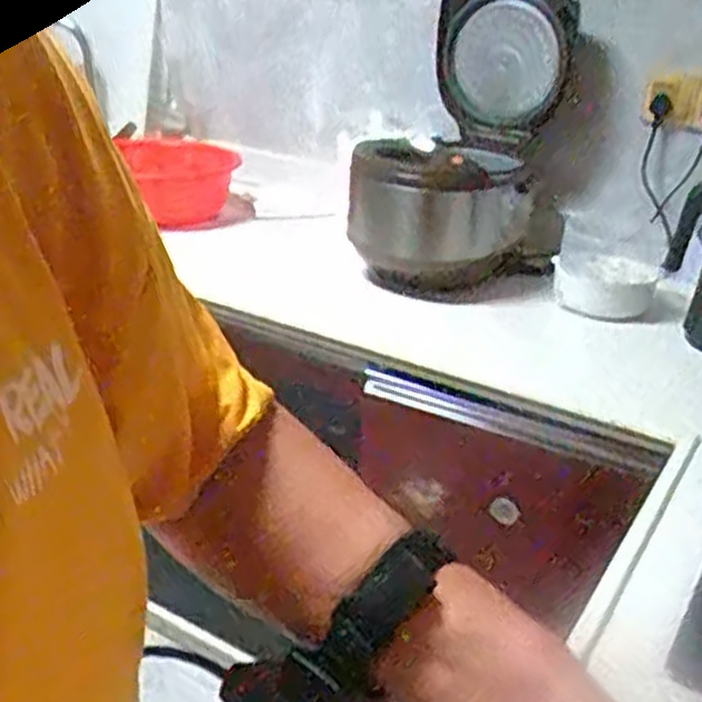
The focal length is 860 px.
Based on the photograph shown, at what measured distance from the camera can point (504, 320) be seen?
1616 millimetres

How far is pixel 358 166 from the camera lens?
132.9 centimetres

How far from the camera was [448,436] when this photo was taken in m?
1.255

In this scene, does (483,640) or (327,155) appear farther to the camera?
(327,155)

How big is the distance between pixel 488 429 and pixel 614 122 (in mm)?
674

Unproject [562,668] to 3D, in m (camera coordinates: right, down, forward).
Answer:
(0.078, 0.117, 0.319)

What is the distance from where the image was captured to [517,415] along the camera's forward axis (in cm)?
115.7

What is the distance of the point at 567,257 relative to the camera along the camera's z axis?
1.411 m

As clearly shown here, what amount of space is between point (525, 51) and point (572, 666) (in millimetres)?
1333

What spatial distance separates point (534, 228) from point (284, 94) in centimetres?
64.0

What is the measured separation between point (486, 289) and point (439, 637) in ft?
4.010

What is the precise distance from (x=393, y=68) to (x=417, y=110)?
0.096 meters

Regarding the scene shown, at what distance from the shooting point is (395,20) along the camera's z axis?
5.269 ft

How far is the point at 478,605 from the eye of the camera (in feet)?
1.107

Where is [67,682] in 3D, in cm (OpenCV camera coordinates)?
(-8.6, 10.0, 26.2)

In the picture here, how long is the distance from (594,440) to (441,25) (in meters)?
0.875

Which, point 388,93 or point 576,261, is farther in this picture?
point 388,93

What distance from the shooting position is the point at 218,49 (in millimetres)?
1877

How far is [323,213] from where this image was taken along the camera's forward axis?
1.777m

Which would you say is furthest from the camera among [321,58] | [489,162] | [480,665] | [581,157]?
[321,58]

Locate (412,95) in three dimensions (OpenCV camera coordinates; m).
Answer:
(0.114, -0.471, 1.591)

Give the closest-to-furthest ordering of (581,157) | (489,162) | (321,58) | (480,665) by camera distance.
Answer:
(480,665), (489,162), (581,157), (321,58)

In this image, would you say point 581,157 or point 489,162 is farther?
point 581,157
